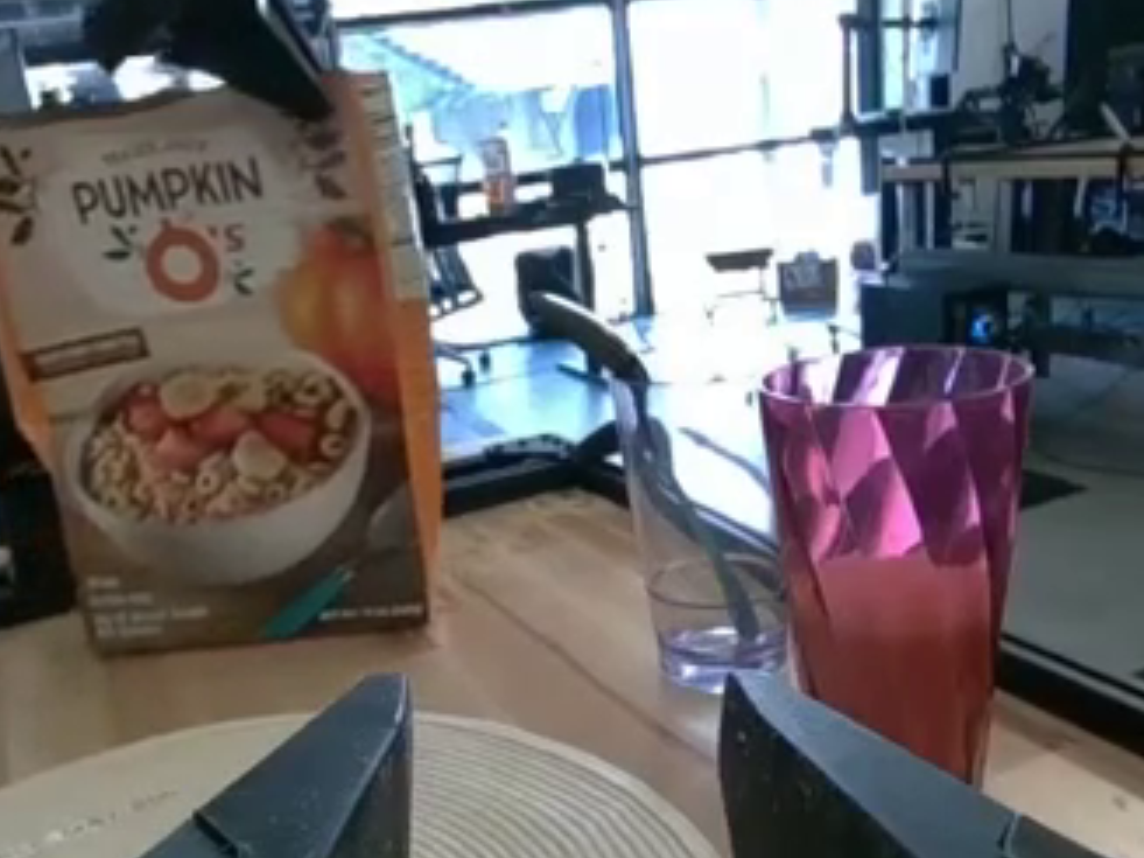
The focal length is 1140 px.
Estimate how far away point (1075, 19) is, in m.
4.552
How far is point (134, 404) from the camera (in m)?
0.591
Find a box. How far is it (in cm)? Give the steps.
Location: (190, 229)
Edges: (168, 99), (238, 641)
Apparent size = √((238 - 168)² + (641 - 99)²) = 547 px
Actual size ≈ 28.3 cm
Depth = focal length × actual size / apparent size = 1140 × 28.3 / 547 = 59.0 cm
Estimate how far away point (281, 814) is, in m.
0.076
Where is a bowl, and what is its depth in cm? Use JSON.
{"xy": [246, 548], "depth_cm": 62.2}
